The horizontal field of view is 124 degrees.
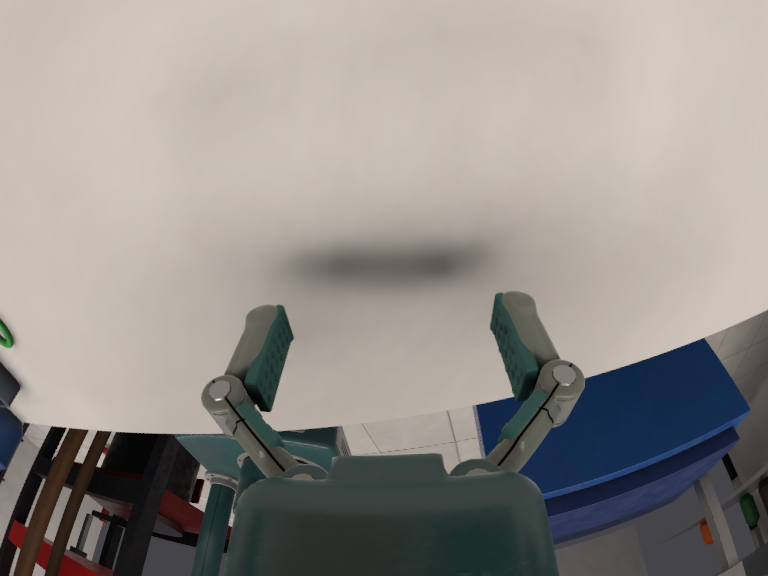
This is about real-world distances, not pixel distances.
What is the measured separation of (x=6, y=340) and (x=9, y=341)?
0.059 ft

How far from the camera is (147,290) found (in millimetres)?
161

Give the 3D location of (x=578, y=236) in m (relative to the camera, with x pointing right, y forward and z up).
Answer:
(0.087, 0.142, 0.023)

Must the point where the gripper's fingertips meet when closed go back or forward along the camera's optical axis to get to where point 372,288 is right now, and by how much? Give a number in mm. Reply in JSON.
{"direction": "forward", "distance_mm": 40}

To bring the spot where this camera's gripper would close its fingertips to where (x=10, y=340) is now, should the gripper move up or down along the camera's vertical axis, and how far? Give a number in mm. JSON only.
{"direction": "down", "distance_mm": 39}

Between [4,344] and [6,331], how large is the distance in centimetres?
2.8

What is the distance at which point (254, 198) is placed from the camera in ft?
0.436

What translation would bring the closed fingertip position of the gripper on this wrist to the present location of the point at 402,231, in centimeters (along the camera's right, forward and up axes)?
(0.6, 2.3, 3.2)

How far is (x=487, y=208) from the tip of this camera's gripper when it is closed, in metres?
0.059

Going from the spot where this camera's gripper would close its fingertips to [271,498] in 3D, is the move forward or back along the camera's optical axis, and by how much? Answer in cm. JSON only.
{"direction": "back", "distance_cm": 6.8}

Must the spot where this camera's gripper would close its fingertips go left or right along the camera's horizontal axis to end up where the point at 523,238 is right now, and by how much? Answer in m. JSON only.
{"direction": "right", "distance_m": 0.058}

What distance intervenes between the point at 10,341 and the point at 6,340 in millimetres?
18

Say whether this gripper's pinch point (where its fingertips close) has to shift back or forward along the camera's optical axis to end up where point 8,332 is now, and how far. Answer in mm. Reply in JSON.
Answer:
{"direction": "forward", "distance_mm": 68}

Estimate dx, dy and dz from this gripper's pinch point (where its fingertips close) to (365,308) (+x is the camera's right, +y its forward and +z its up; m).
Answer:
(-0.011, 0.047, -0.001)

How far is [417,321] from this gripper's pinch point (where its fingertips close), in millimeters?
55

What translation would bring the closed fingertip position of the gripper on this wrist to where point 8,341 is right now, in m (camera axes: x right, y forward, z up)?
(-0.343, 0.069, -0.040)

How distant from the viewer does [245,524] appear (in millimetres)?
48

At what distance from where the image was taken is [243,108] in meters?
0.111

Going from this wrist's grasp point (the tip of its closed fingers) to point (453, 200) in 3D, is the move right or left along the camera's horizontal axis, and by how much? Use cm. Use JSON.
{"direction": "right", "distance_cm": 2.5}

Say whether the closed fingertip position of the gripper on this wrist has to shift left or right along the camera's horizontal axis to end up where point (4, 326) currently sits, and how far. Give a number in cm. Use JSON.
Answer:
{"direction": "left", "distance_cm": 34.0}
